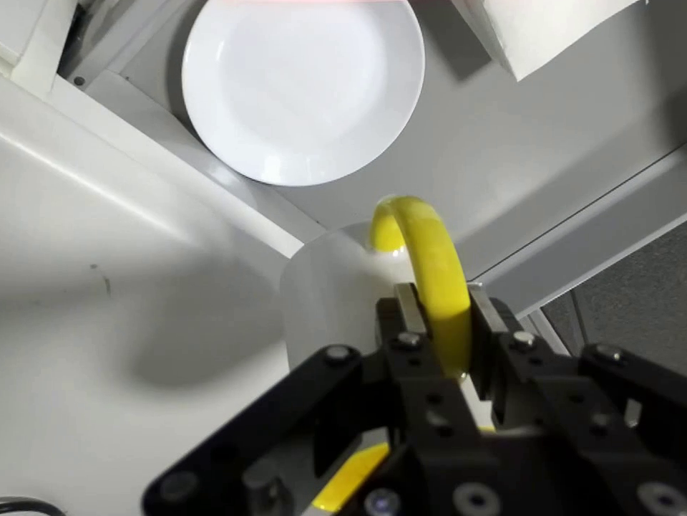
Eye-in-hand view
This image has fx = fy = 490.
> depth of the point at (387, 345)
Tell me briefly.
Depth: 12.6 centimeters.
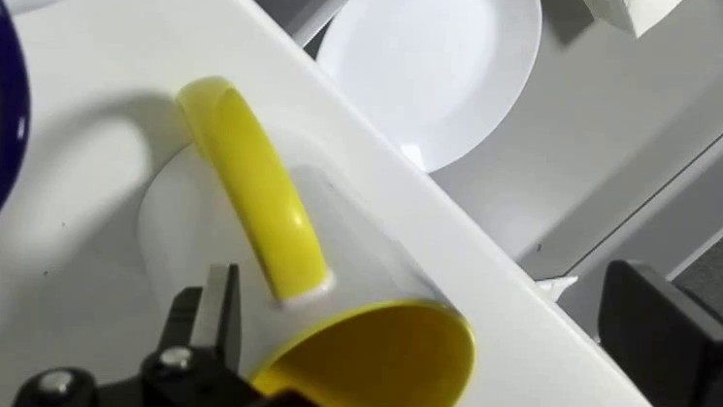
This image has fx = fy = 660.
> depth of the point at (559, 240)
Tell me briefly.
Depth: 73.6 centimeters.
